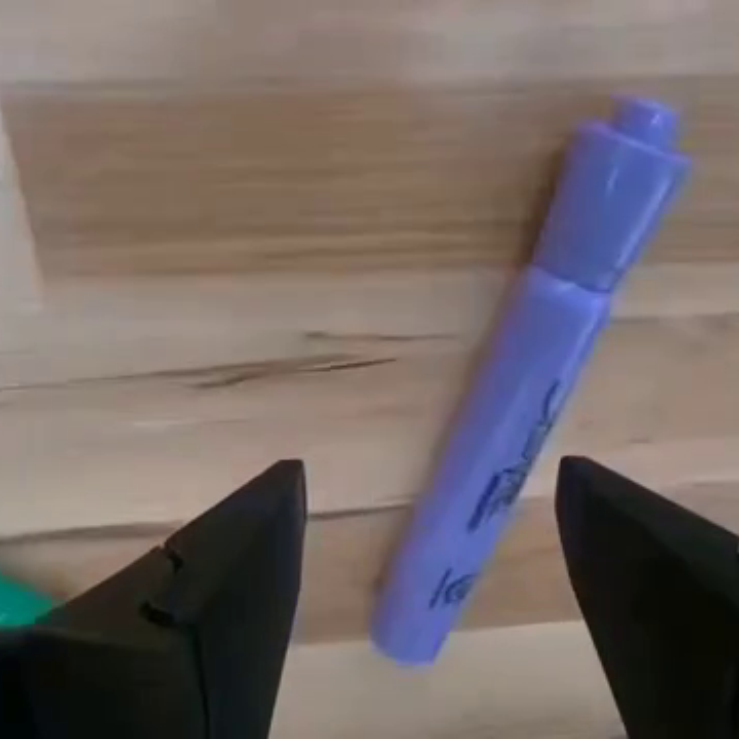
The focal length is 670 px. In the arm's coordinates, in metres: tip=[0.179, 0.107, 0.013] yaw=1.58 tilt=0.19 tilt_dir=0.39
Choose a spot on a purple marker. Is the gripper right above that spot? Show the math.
Purple marker: pixel (530, 391)
Spot straight below the gripper: (417, 383)
Gap right in the image ≈ 0.020 m
Gap up in the image ≈ 0.004 m
Image right, in the arm's axes = (cos(yaw), sin(yaw)) = (cos(1.58), sin(1.58)) = (-0.009, 1.000)
Image up, in the arm's axes = (-sin(yaw), cos(yaw)) = (-1.000, -0.009)
Move = gap right × image right + gap up × image up = 0.020 × (-0.009, 1.000) + 0.004 × (-1.000, -0.009) = (-0.004, 0.020) m
New position = tip + move = (0.179, 0.107) + (-0.004, 0.020) = (0.175, 0.127) m
Length of the move = √((-0.004)² + 0.020²) = 0.02040 m
Lined up (within 0.02 m)? 0.02040 ≥ 0.02, so no
